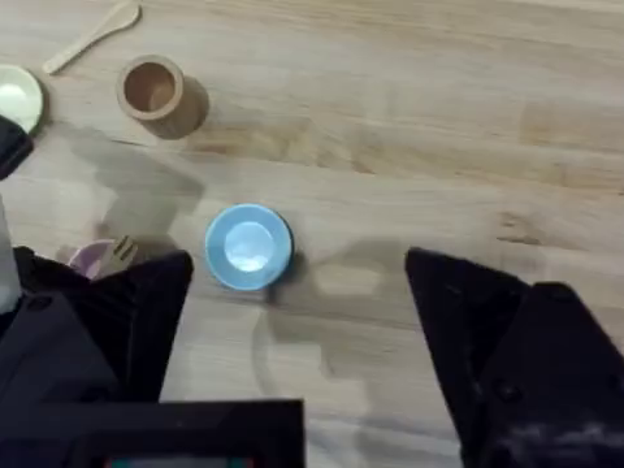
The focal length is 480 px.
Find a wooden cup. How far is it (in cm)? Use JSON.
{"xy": [163, 98], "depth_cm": 43.2}
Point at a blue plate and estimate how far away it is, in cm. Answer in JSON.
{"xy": [250, 246], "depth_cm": 43.2}
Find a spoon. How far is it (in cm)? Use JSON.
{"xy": [64, 57], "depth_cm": 46.4}
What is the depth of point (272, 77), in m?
0.452
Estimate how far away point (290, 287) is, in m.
0.432
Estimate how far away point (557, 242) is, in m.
0.422
